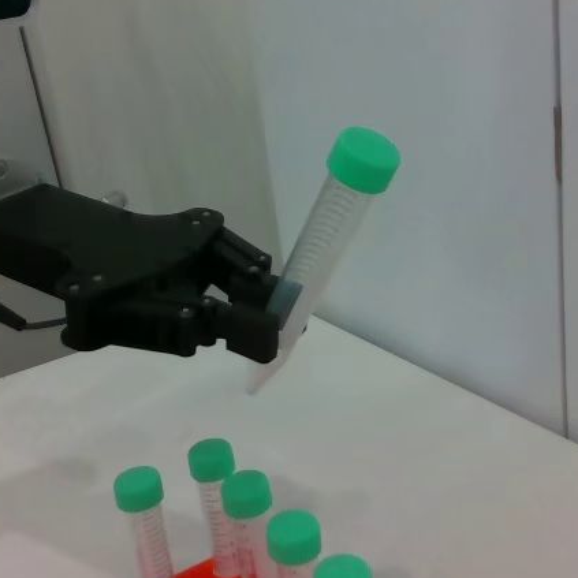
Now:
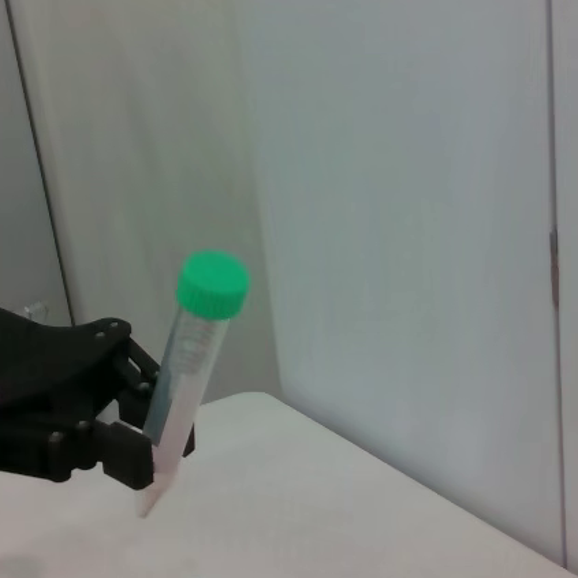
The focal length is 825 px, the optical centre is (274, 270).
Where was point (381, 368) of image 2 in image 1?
[386, 259]
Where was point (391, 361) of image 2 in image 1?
[396, 252]
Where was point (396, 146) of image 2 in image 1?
[399, 31]
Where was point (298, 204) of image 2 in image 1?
[300, 100]
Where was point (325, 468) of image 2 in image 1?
[333, 358]
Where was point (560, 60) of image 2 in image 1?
out of view
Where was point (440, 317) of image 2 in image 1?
[444, 203]
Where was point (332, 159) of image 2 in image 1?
[334, 50]
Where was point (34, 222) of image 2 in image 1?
[33, 144]
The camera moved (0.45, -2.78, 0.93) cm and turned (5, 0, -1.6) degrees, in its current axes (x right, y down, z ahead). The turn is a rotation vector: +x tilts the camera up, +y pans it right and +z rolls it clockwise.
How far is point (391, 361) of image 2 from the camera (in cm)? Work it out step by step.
Same point in image 1: (396, 252)
Lens distortion: small
With the camera's turn undone = (396, 252) rotated by (-5, 0, 1.6) degrees = (396, 327)
Parallax in y = 327 − 361 = -34 px
Pixels from centre = 327 − 270 = 57 px
Depth = (focal length × move down − pixels from centre × move ahead) / parallax = (825 × (-2.78) − 57 × 0.93) / (-34) = (-2293.5 − 53.01) / (-34) = -2346.51 / (-34) = 69.0 cm
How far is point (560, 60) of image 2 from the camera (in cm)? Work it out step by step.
Same point in image 1: out of view, so can't triangulate
Depth ≈ 47.6 cm
